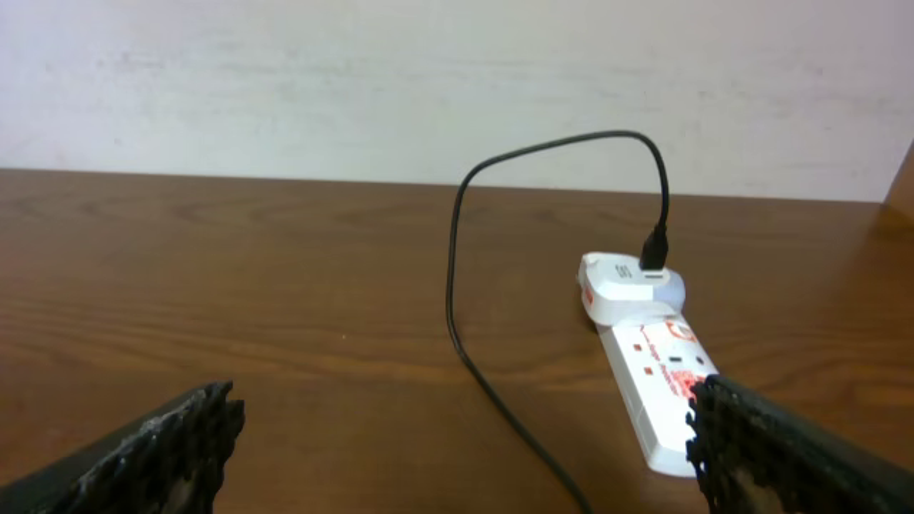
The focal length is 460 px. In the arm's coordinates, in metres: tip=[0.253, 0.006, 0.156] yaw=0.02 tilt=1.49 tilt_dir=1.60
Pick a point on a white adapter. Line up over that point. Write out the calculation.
White adapter: at (633, 299)
Spot straight below the gripper: below the picture
Gap right in the picture ≈ 0.126 m
Gap up in the picture ≈ 0.206 m
Picture right, in the arm's axes = (cos(yaw), sin(yaw)) = (cos(0.02), sin(0.02)) = (1.000, 0.020)
Picture up, in the arm's axes = (-sin(yaw), cos(yaw)) = (-0.020, 1.000)
Move = gap right × picture right + gap up × picture up = 0.126 × (1.000, 0.020) + 0.206 × (-0.020, 1.000) = (0.122, 0.209) m
Goal = tip + move = (0.253, 0.006) + (0.122, 0.209) = (0.375, 0.215) m
Distance to move = √(0.122² + 0.209²) = 0.242 m
Lined up before the move (within 0.02 m)? 0.242 ≥ 0.02, so no
